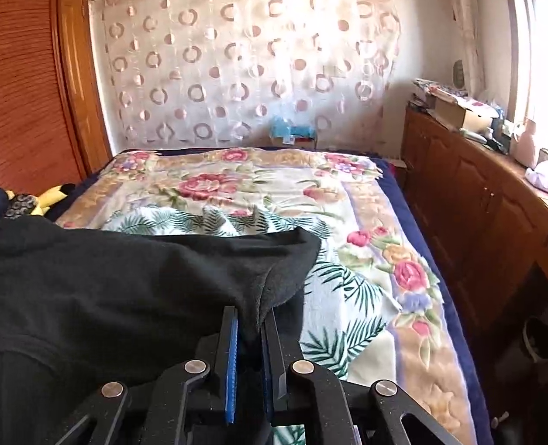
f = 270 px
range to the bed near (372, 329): 35.7 centimeters
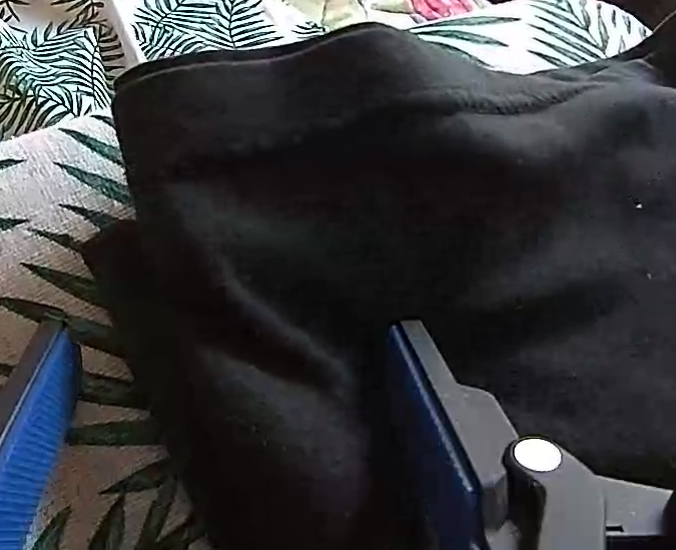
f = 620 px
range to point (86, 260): 12.9 centimeters
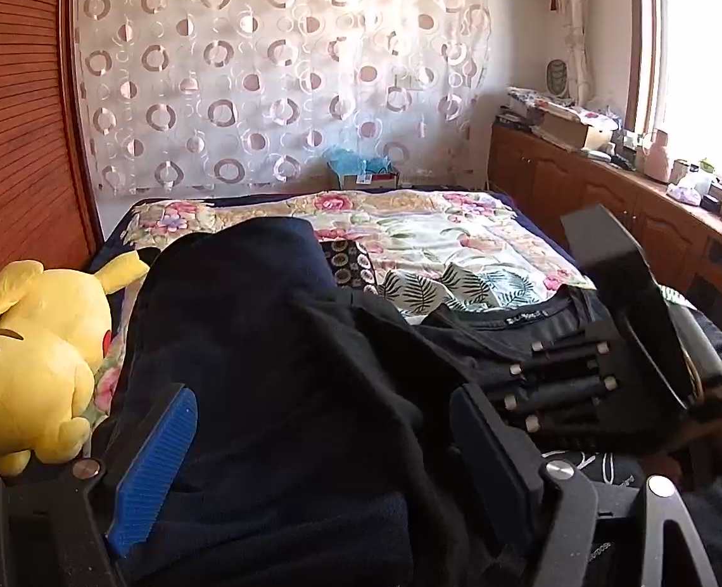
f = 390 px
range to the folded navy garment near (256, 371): 21.6 centimeters
